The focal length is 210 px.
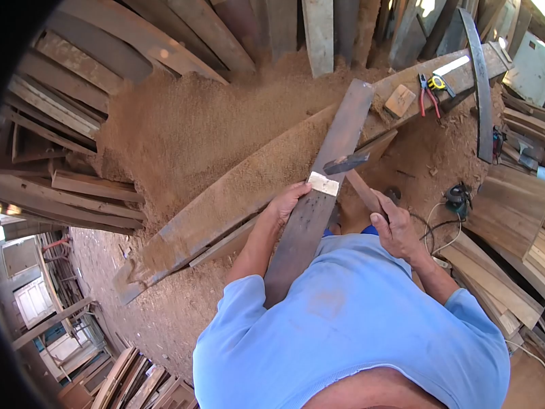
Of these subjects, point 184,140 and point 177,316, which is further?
point 177,316

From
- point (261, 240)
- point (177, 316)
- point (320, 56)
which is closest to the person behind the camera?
point (261, 240)

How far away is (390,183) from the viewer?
118.1 centimetres

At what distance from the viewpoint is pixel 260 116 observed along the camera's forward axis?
99.9 centimetres

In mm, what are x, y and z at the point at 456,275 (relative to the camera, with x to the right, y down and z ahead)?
(1333, 522, 1030)

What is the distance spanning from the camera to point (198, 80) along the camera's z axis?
2.809ft

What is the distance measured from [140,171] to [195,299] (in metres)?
1.26

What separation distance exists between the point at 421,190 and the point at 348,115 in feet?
3.10

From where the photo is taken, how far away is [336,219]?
1.26m

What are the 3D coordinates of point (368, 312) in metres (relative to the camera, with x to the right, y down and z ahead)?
(0.121, 0.141, 0.226)

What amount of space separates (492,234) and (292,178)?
1.26 metres

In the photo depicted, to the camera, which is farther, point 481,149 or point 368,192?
point 481,149

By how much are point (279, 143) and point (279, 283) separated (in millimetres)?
457

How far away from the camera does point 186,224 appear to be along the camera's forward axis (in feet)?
2.70

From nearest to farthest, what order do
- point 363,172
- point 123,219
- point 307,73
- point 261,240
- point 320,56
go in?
point 261,240 < point 320,56 < point 307,73 < point 363,172 < point 123,219

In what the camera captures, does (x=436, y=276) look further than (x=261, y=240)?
No

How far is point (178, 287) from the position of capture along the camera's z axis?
69.64 inches

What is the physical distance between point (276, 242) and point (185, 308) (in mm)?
1814

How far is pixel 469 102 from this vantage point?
2.966ft

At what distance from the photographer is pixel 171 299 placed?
182.4cm

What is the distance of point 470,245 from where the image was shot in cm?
85.8

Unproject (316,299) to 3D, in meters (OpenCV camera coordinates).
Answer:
(0.062, 0.141, 0.285)

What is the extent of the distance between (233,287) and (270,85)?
39.87 inches
